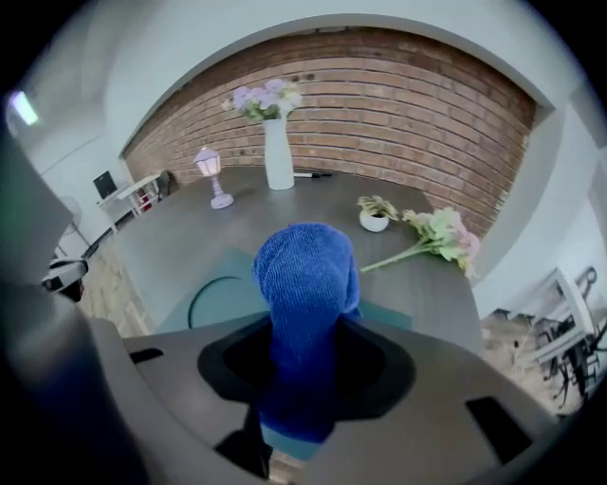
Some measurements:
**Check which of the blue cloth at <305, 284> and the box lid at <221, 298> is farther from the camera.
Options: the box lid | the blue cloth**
the box lid

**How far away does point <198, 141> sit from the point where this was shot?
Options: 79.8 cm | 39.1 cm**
79.8 cm

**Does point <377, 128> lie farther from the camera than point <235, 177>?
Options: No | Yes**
No

